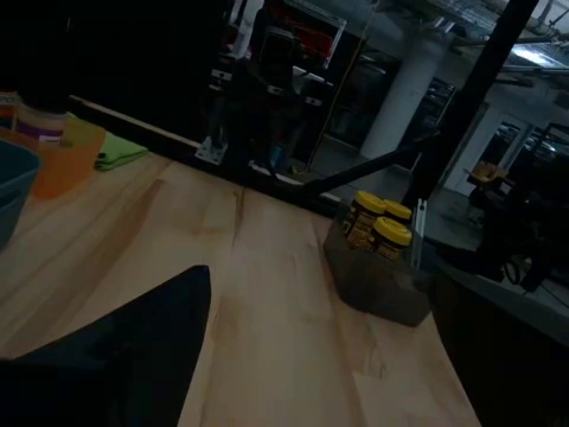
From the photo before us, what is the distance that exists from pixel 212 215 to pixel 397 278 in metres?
0.281

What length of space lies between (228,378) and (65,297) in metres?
0.152

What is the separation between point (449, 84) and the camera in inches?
182.84

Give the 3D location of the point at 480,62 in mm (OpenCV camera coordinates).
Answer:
(354, -273, 687)

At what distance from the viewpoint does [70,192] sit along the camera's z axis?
1.551 feet

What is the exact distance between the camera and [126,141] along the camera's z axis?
0.686 meters

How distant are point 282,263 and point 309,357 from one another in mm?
174

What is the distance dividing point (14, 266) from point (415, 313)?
1.495 feet

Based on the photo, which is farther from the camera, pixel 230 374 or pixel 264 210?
pixel 264 210

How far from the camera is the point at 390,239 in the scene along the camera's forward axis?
477 millimetres

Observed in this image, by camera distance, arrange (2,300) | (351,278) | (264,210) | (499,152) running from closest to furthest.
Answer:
(2,300) < (351,278) < (264,210) < (499,152)

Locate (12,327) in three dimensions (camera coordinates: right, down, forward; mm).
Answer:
(-195, 82, 272)

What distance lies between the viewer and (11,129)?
435 mm

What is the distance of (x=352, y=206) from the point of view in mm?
584

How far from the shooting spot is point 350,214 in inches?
23.11

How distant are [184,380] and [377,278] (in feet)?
1.394

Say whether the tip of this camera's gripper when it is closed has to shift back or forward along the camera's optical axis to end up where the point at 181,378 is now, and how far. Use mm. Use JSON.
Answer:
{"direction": "back", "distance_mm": 24}

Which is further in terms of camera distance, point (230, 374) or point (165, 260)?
point (165, 260)

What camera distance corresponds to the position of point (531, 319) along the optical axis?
71 mm

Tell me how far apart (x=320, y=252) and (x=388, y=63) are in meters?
4.577

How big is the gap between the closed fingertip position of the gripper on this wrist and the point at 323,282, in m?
0.427

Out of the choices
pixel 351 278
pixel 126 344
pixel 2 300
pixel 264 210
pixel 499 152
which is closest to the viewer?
pixel 126 344

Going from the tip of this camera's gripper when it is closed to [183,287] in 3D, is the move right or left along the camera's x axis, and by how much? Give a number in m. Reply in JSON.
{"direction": "left", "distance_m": 0.034}

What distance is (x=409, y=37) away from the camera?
4.553 m

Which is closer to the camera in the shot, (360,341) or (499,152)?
(360,341)

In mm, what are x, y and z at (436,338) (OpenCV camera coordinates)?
(206, 169, 514)

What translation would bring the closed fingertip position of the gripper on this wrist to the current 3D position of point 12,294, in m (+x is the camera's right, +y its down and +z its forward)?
(-0.224, 0.044, 0.190)
